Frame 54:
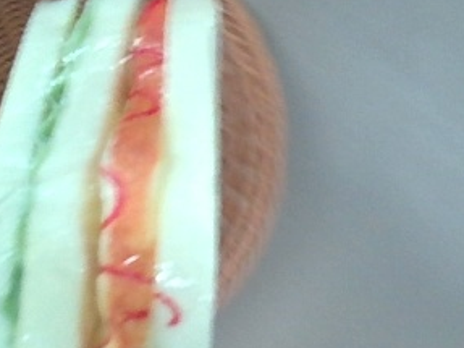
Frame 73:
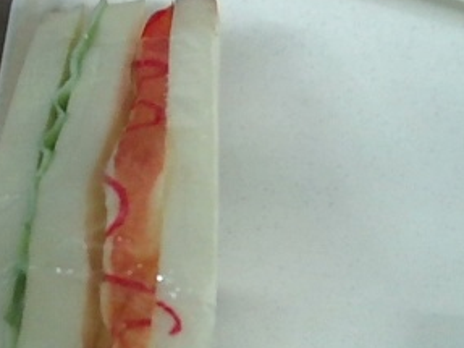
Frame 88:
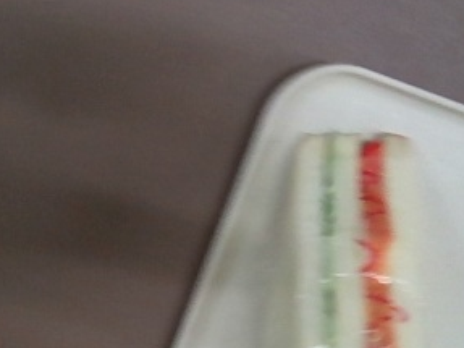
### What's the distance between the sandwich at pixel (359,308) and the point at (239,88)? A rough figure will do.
~12 centimetres

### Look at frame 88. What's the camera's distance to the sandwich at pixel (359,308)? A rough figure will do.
~24 centimetres

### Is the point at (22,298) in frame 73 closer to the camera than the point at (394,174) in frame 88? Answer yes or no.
yes

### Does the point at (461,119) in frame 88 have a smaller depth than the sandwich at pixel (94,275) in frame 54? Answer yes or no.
no

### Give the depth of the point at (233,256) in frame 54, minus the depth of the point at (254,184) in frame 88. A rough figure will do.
8 centimetres

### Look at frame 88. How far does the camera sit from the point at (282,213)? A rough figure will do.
~30 centimetres

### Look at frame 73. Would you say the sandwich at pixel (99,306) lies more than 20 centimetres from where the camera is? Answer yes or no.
no

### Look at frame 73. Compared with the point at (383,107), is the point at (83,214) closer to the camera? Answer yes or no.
yes

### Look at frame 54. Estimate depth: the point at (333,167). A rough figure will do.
~42 centimetres

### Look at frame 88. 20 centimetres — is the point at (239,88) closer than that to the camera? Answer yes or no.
no

